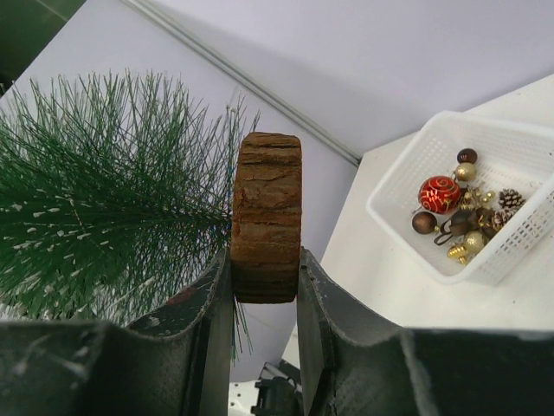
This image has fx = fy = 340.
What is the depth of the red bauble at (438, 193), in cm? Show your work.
Physical size ≈ 7.2 cm
Edges: (420, 188), (458, 200)
Apparent size = √((458 - 420)² + (200 - 188)²) = 40 px
Distance from the camera = focal length × physical size / apparent size = 340 × 7.2 / 40 = 61.2 cm
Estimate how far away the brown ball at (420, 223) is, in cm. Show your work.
Physical size ≈ 4.5 cm
Edges: (412, 223), (436, 223)
Apparent size = 436 - 412 = 24 px
Distance from the camera = focal length × physical size / apparent size = 340 × 4.5 / 24 = 63.8 cm
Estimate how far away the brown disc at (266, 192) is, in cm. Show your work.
Physical size ≈ 6.8 cm
Edges: (263, 302), (269, 133)
Apparent size = √((269 - 263)² + (302 - 133)²) = 169 px
Distance from the camera = focal length × physical size / apparent size = 340 × 6.8 / 169 = 13.7 cm
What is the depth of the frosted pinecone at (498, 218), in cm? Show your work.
Physical size ≈ 3.8 cm
Edges: (492, 226), (509, 208)
Apparent size = √((509 - 492)² + (226 - 208)²) = 25 px
Distance from the camera = focal length × physical size / apparent size = 340 × 3.8 / 25 = 51.7 cm
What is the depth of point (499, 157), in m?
0.627
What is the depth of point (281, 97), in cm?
108.1
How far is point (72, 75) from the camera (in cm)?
87.5
